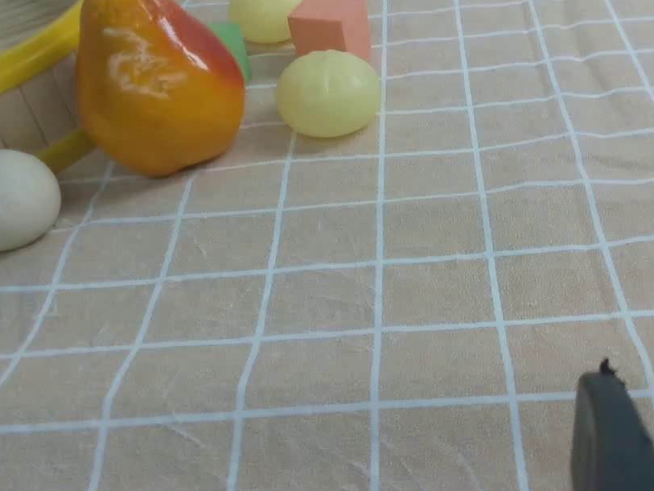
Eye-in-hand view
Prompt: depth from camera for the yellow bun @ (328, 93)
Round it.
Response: Roughly 15 in.

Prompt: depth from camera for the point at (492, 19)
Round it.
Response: Roughly 18 in.

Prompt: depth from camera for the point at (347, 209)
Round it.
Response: Roughly 14 in.

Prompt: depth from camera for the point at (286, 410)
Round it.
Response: Roughly 11 in.

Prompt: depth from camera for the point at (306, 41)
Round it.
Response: Roughly 17 in.

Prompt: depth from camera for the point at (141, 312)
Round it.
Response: Roughly 13 in.

